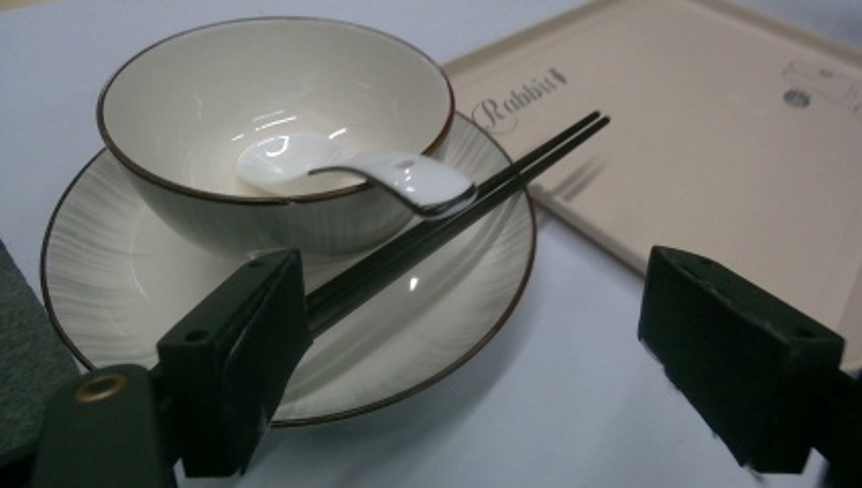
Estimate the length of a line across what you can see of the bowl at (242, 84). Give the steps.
Real size ≈ 10.4 cm
Edges: (104, 138), (444, 138)
Size in pixels = 444 - 104 = 340 px
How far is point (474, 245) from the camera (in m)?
0.20
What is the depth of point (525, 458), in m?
0.15
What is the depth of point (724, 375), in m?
0.07
